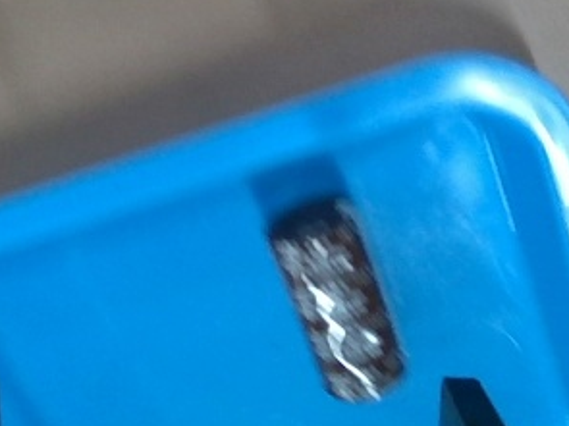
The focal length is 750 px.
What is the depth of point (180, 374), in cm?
27.4
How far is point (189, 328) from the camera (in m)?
0.266
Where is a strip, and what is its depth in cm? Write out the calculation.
Location: (336, 307)
Opposite edges: (302, 201), (379, 398)
Apparent size = √((379 − 302)² + (398 − 201)²) = 212 px
True size ≈ 6.7 cm
Depth = focal length × true size / apparent size = 750 × 6.7 / 212 = 23.7 cm
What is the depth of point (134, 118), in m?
0.242
